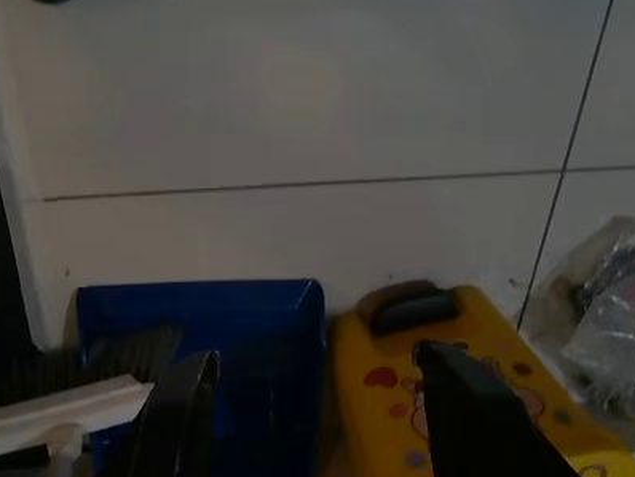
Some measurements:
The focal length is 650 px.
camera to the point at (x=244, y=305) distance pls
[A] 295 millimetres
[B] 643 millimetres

B

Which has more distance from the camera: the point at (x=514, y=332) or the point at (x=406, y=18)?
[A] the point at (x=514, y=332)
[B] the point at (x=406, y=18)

A

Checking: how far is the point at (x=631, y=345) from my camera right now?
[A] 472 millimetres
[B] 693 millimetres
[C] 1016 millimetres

B

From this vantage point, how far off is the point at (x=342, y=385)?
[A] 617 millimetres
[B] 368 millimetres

A

